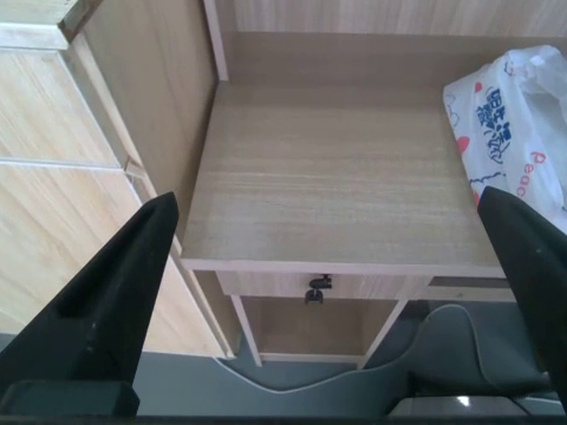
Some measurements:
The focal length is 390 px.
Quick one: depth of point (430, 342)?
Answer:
105.8 cm
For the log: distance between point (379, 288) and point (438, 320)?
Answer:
66.7 cm
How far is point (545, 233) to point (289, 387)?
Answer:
100.6 cm
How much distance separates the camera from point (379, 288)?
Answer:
53.2 cm
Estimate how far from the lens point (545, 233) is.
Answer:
10.2 cm
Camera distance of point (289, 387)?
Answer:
100.3 cm
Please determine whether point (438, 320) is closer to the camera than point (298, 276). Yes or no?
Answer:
no
